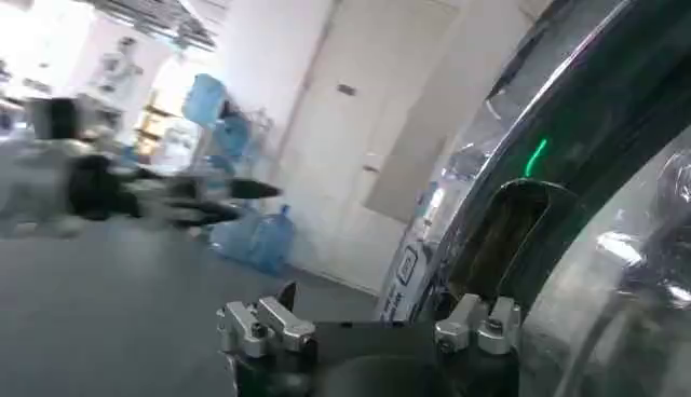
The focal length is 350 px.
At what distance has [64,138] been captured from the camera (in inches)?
12.69

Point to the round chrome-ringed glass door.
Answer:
(583, 140)

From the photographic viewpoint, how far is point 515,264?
22.3 centimetres

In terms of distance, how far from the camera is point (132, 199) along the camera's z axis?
0.317m
